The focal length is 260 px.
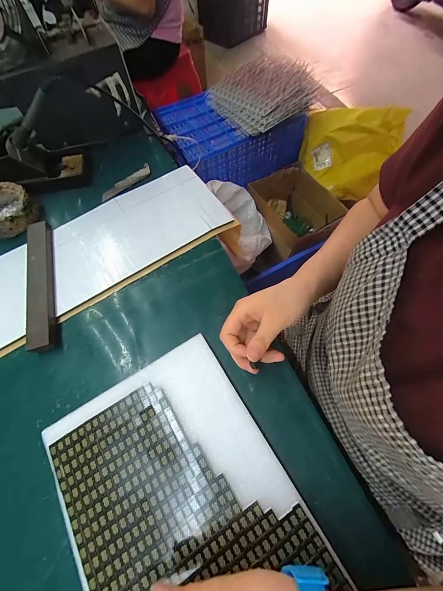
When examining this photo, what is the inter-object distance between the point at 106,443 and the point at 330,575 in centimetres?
24.1

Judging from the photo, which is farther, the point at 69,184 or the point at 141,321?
the point at 69,184

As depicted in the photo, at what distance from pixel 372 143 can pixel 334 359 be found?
111.2 centimetres

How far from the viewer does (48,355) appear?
34.0 centimetres

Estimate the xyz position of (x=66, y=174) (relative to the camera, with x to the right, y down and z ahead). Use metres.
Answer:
(-0.266, -0.208, 0.446)

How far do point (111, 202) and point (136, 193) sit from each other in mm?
44

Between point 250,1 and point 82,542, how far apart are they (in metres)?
2.914

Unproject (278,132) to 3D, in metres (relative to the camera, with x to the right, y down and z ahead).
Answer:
(0.228, -0.650, 1.040)

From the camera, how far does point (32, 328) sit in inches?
13.09

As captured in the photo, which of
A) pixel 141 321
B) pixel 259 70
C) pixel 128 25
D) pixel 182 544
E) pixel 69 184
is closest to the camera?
pixel 182 544

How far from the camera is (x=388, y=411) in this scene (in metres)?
0.173

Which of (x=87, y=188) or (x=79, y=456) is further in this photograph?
(x=87, y=188)

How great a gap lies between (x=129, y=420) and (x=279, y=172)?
3.568 ft

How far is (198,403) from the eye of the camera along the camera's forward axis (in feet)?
0.967

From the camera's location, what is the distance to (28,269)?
1.202 feet

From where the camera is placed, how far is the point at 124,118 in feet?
1.595

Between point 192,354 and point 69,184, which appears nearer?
point 192,354

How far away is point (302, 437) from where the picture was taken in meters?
0.283

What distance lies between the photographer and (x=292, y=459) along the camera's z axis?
0.274 meters

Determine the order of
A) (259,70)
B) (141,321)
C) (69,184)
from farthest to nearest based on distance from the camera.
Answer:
(259,70) → (69,184) → (141,321)

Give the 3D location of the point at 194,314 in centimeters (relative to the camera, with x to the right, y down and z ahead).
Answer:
(-3.6, 2.5, 35.1)

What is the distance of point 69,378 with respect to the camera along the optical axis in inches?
12.97

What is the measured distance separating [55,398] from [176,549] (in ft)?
0.692
